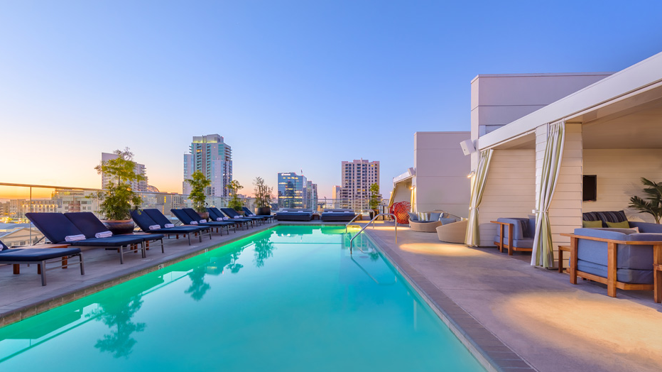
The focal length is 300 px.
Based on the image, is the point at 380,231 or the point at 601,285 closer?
the point at 601,285

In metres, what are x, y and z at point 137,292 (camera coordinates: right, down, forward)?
(-2.37, 1.32, 3.75)

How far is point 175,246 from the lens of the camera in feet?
21.0

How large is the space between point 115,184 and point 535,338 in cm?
756

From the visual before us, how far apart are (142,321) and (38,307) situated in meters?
0.93

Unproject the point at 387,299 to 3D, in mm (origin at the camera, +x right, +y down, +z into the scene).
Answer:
(681, 1349, 3507)

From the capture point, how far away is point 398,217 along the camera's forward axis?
40.9ft

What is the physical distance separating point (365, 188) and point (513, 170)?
197 feet

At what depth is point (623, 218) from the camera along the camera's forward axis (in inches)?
255

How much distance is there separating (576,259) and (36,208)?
818 cm

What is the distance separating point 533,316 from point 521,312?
0.11 metres

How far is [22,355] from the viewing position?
89.5 inches

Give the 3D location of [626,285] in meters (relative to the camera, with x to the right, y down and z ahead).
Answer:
(3.10, 1.04, 2.98)

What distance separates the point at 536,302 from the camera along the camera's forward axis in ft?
9.25

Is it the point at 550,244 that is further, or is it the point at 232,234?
the point at 232,234

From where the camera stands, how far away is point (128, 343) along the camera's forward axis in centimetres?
248

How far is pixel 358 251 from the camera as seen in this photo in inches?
262

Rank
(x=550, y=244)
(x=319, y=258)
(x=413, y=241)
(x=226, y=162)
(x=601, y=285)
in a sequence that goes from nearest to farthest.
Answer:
(x=601, y=285)
(x=550, y=244)
(x=319, y=258)
(x=413, y=241)
(x=226, y=162)

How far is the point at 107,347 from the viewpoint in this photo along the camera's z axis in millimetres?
2413

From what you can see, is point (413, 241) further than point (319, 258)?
Yes

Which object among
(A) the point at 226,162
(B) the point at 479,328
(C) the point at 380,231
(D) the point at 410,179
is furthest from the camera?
(A) the point at 226,162

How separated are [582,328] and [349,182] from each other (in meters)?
68.4

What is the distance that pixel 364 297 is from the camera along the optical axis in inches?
141
